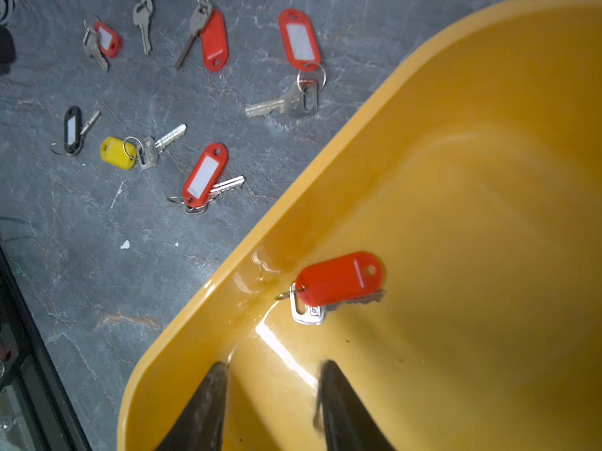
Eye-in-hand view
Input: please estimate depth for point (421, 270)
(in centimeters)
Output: approximately 14.0cm
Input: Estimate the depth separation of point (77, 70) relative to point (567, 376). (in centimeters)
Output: approximately 12.0cm
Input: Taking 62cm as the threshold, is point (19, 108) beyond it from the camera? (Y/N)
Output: N
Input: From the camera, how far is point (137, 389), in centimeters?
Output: approximately 10.7cm
